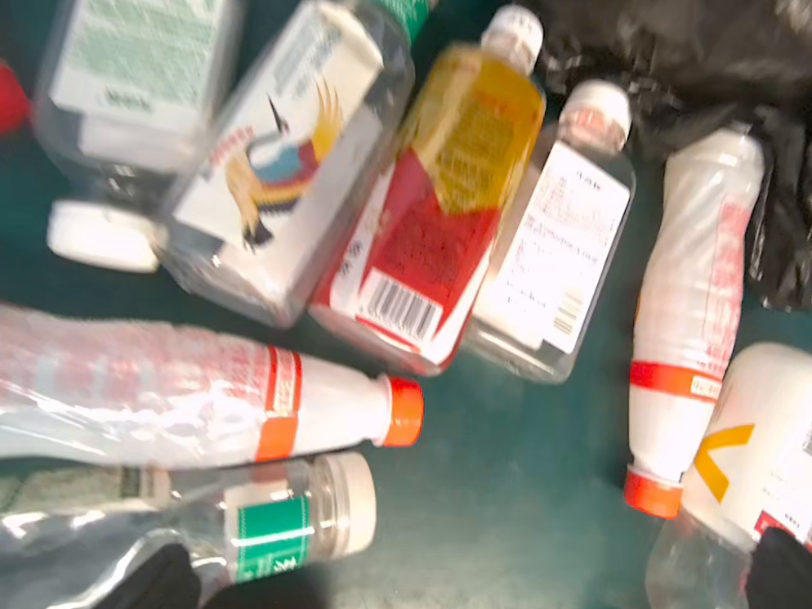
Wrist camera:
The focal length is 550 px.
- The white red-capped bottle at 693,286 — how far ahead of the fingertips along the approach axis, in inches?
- Approx. 7.6 inches.
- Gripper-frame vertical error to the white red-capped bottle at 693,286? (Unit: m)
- Shift 0.072 meters down.
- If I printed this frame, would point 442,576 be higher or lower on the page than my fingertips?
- In the frame, point 442,576 appears lower than the fingertips.
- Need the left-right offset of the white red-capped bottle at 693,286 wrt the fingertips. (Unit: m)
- Approximately 0.126 meters to the right.
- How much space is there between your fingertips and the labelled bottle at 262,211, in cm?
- The labelled bottle at 262,211 is 15.5 centimeters away.
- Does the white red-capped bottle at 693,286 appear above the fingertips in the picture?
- Yes.
